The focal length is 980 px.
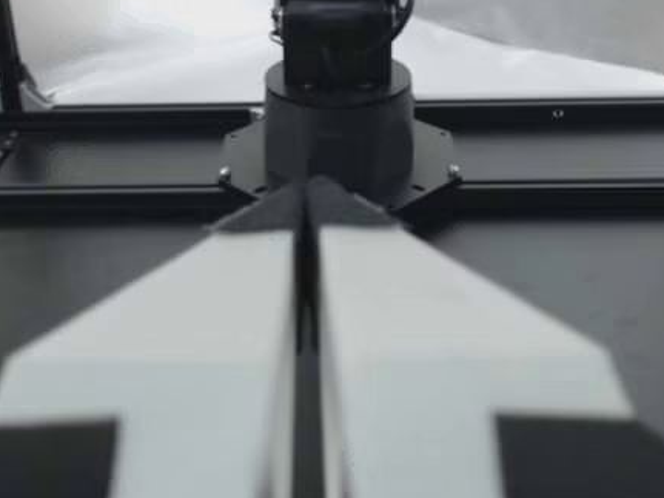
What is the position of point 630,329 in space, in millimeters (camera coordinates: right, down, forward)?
(177, 47, 592)

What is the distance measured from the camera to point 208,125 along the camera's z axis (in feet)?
2.848

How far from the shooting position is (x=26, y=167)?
80.5 centimetres

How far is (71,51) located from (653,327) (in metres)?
0.652

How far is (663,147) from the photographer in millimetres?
817

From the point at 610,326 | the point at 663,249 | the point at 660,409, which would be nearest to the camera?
the point at 660,409

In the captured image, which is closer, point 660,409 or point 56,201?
point 660,409

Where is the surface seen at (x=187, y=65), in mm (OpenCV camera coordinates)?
(-148, -187, 992)

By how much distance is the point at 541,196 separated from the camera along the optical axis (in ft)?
2.333

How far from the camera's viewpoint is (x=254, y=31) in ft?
3.302

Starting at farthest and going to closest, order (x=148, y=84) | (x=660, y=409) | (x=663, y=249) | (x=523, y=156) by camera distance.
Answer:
1. (x=148, y=84)
2. (x=523, y=156)
3. (x=663, y=249)
4. (x=660, y=409)

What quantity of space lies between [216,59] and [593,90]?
1.237 feet

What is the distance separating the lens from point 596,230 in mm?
696

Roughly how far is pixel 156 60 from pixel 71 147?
201mm

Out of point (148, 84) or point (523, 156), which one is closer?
point (523, 156)

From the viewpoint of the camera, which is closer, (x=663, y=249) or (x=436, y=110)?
(x=663, y=249)

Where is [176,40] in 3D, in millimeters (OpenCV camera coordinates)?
(-160, -215, 1001)

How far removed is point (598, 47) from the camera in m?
1.035

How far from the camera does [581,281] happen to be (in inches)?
25.09

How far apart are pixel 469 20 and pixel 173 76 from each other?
325 mm

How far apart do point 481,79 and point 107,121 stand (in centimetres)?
37.3

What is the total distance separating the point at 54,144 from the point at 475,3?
47.3cm

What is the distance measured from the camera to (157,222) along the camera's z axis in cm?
71.4
